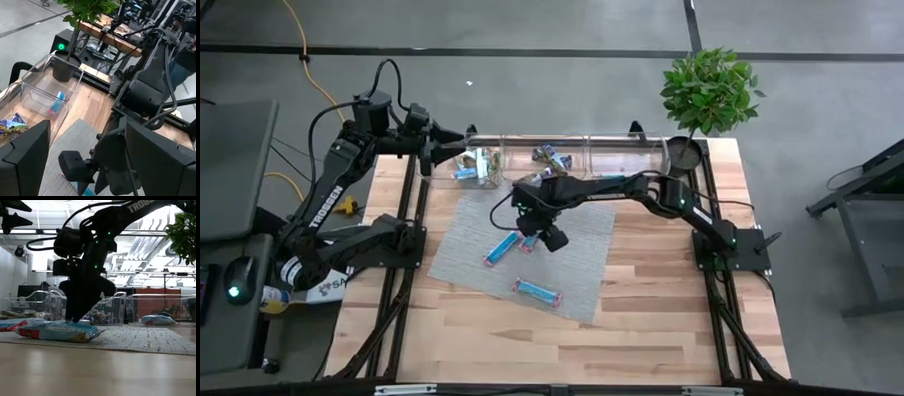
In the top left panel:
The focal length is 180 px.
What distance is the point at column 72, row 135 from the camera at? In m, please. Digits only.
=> 0.553
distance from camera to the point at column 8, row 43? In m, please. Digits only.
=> 2.545
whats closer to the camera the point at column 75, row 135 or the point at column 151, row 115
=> point at column 151, row 115
